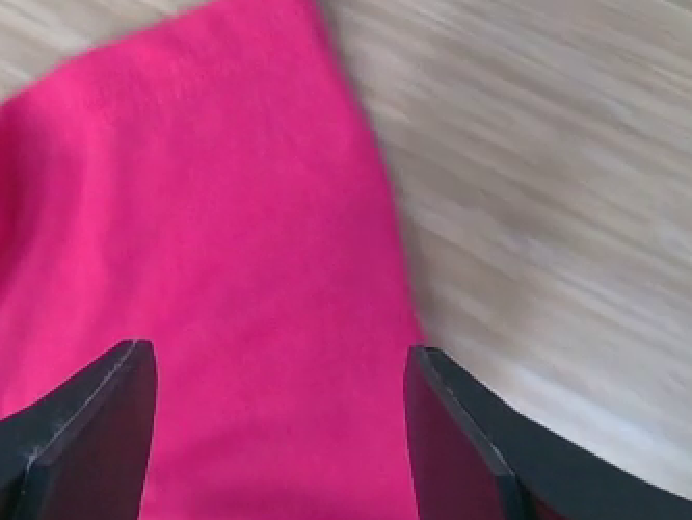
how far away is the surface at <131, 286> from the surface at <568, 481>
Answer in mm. 179 millimetres
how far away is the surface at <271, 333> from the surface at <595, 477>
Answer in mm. 157 millimetres
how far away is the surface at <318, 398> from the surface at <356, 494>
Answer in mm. 29 millimetres
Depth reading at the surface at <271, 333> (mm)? 236 millimetres
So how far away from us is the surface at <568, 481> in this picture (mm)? 85 millimetres
